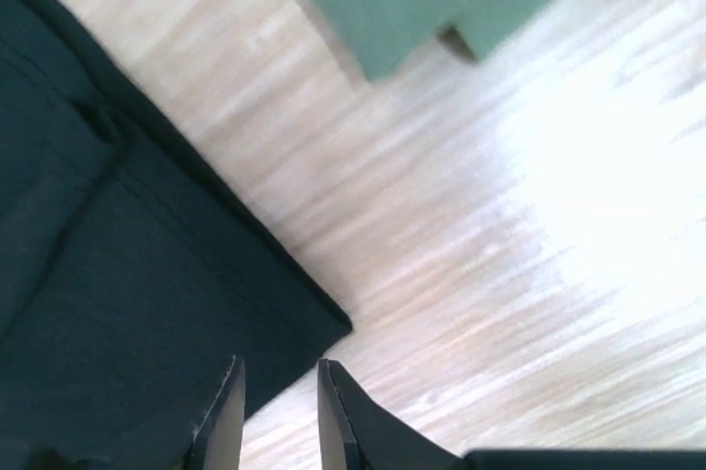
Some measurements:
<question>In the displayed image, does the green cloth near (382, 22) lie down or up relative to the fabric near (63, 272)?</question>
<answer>up</answer>
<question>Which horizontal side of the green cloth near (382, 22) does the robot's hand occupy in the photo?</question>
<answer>left</answer>
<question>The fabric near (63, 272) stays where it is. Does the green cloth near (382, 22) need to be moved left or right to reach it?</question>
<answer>left</answer>
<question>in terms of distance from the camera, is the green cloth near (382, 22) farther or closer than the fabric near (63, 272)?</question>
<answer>closer</answer>
